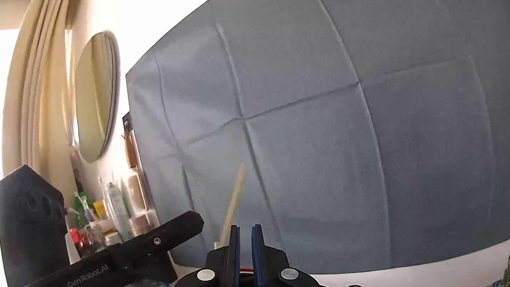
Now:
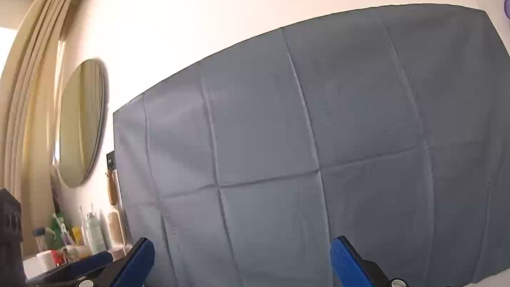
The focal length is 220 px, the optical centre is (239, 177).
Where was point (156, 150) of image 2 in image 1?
[172, 96]
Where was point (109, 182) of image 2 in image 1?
[126, 144]
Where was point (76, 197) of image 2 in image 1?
[96, 170]
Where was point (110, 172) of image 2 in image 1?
[127, 134]
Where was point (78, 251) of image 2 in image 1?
[101, 226]
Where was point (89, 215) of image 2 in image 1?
[109, 185]
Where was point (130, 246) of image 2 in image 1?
[152, 210]
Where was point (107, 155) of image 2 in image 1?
[123, 118]
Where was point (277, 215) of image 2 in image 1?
[317, 142]
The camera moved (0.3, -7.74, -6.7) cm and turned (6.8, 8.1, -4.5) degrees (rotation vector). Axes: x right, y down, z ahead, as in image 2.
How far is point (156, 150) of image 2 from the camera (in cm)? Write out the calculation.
In image 1: (172, 96)
Lens distortion: too large to triangulate
Depth ≈ 53.7 cm
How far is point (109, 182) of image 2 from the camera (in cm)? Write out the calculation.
In image 1: (126, 144)
Lens distortion: too large to triangulate
Depth ≈ 62.6 cm
